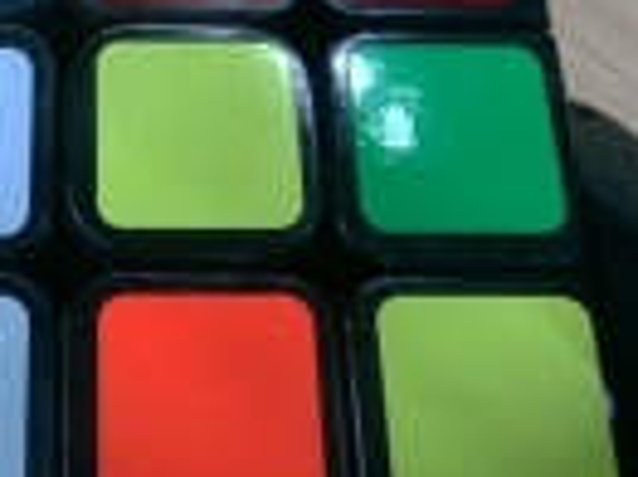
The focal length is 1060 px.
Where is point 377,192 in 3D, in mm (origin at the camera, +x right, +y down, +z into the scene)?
(4, -4, 82)

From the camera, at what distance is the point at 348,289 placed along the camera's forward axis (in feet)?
0.267

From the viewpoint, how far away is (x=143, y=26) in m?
0.082

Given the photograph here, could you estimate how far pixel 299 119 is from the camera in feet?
0.270

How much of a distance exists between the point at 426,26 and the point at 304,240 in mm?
21

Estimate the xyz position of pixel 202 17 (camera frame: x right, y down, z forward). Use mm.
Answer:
(-9, -17, 83)

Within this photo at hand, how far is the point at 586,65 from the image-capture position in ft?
0.604

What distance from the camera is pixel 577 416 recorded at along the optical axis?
8.1 centimetres

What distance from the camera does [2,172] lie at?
77 mm

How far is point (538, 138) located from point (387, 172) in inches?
0.48

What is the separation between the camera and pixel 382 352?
0.259 ft

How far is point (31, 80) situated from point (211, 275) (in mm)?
20

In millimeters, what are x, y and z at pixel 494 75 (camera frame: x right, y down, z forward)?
(13, -13, 87)

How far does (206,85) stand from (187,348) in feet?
0.066

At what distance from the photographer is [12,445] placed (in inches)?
2.83

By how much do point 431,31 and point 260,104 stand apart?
15 mm

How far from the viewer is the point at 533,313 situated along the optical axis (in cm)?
8.3
